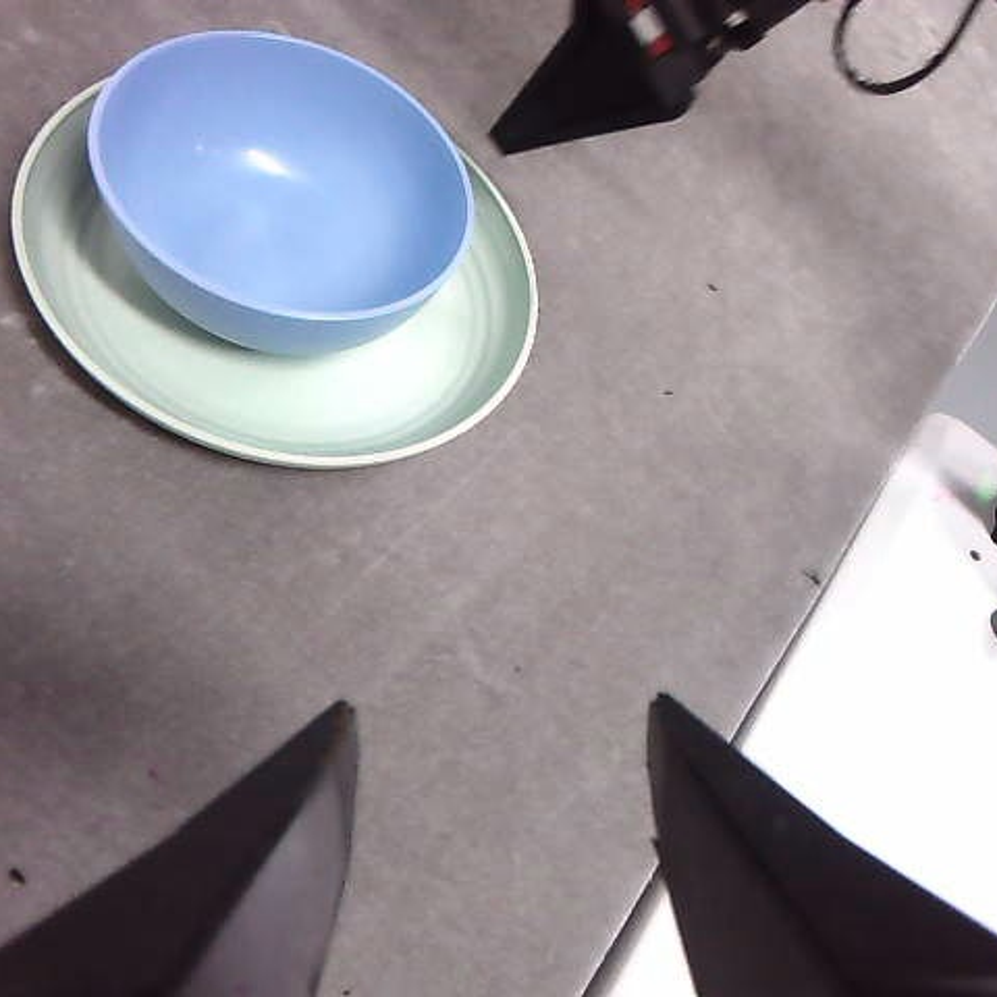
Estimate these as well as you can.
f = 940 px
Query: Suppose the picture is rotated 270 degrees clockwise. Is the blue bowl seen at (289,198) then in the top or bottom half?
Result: bottom
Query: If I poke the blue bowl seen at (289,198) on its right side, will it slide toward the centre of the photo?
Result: no
